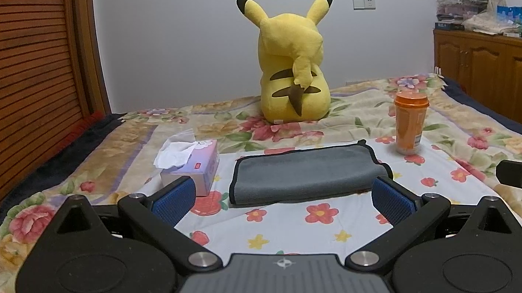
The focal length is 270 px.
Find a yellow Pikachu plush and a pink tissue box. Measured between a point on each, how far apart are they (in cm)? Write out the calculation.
Yellow Pikachu plush: pixel (294, 88), depth ≈ 82.5 cm
Pink tissue box: pixel (202, 165), depth ≈ 50.2 cm
Offset in the image plane ≈ 25.5 cm
Depth offset = 82.5 - 50.2 = 32.3 cm
Straight-line distance = √(offset in the image plane² + depth offset²) = √(25.5² + 32.3²) = 41.2 cm
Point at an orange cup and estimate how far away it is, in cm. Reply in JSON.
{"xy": [411, 103], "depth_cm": 54.2}
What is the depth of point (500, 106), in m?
1.256
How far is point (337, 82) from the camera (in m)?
1.937
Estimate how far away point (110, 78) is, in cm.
175.1
